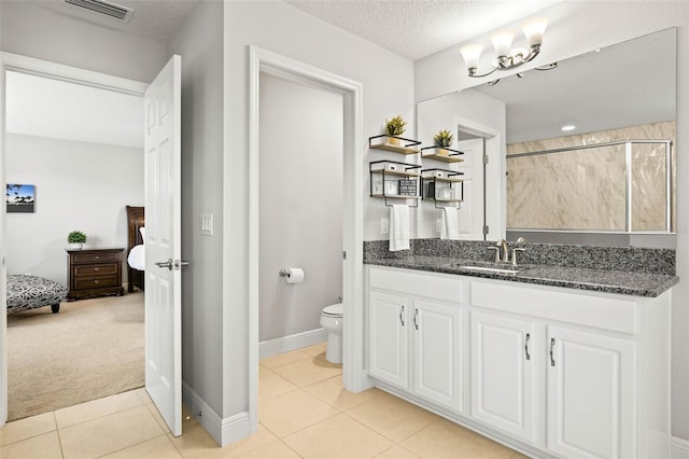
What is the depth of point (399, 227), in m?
2.814
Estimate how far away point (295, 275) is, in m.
3.502
